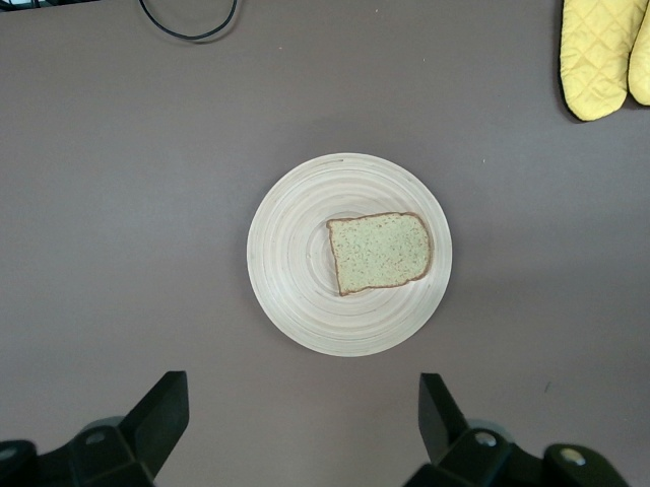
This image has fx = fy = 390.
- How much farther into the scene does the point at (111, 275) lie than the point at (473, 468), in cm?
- 52.9 centimetres
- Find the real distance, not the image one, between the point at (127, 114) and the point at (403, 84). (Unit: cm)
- 43.0 centimetres
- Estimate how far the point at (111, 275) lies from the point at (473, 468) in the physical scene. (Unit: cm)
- 65.2 centimetres
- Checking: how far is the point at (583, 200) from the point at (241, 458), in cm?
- 68.8 centimetres
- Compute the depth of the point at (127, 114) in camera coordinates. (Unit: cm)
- 60.6 centimetres
